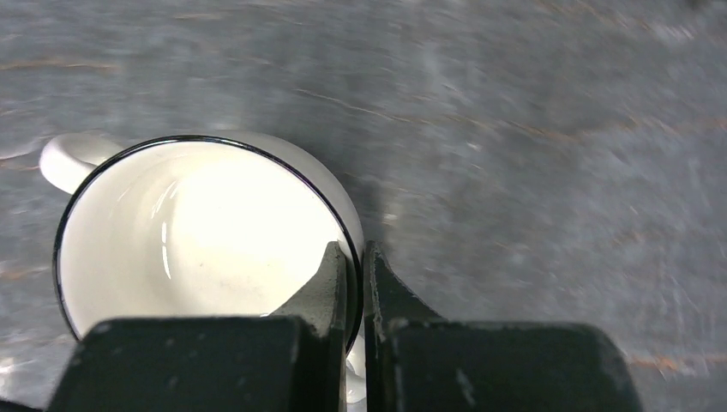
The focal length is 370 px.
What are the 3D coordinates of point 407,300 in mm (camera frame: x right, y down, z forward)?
(11, 22, 87)

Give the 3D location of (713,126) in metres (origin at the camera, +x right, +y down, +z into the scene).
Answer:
(0.181, -0.041, 0.190)

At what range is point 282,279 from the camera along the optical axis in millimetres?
168

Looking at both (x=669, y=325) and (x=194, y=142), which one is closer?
(x=194, y=142)

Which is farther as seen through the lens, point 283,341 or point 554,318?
point 554,318

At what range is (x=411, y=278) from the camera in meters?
0.19

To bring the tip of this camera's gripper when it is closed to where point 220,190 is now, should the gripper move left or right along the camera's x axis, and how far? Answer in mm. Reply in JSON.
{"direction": "left", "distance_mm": 58}

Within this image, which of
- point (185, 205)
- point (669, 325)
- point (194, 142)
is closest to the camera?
point (194, 142)

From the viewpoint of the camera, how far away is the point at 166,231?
6.20 inches

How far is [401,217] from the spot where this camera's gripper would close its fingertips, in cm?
4.4

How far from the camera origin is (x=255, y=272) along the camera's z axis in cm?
16.7

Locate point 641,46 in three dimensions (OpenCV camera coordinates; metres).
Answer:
(0.140, -0.080, 0.184)

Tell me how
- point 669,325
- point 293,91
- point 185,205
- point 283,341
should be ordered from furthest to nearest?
1. point 669,325
2. point 293,91
3. point 185,205
4. point 283,341

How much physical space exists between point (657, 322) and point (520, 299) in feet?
0.26

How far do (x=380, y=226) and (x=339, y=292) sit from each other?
0.310 feet

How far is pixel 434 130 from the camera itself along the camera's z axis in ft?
0.60

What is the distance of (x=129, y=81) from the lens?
174mm

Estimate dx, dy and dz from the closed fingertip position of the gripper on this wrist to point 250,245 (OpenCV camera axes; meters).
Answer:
(-0.048, 0.000, 0.015)

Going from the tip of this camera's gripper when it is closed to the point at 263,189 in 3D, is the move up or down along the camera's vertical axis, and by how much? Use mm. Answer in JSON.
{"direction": "up", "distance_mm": 24}

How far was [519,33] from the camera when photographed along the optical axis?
0.18 m

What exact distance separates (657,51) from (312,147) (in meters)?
0.18

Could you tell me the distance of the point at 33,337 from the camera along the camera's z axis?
0.599 feet

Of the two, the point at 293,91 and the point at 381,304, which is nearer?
the point at 381,304

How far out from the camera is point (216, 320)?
0.115ft

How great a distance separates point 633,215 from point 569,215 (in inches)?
1.36

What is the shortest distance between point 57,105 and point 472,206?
0.21 m
